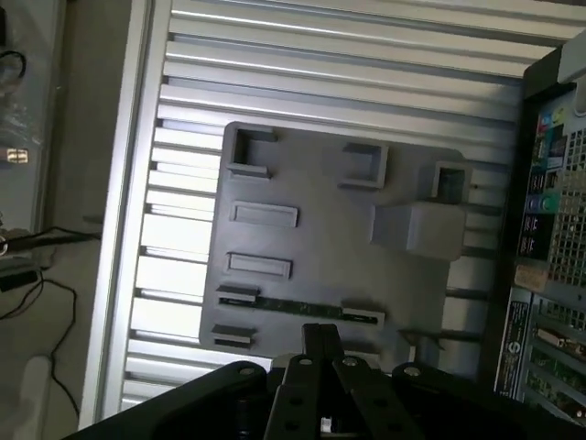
- What's the distance to pixel (x=81, y=364) from the camera position? Measure in mm.
- 1197 mm.
- please estimate depth for pixel (x=519, y=21)
Measure in mm.
- 325 mm.
- Is pixel (x=539, y=55) further away from the camera than pixel (x=547, y=271)?
- Yes.
